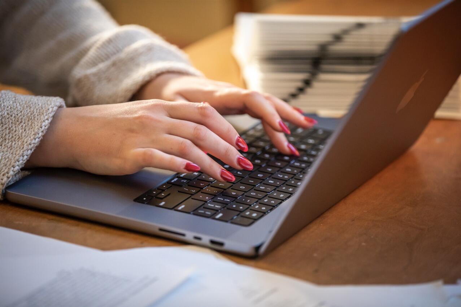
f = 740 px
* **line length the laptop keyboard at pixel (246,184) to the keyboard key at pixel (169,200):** 0.076 m.
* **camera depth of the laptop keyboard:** 0.656 m.
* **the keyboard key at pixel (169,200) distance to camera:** 0.619 m.
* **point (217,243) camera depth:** 0.567 m.
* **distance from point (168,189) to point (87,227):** 0.079 m.
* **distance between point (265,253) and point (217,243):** 0.038 m.
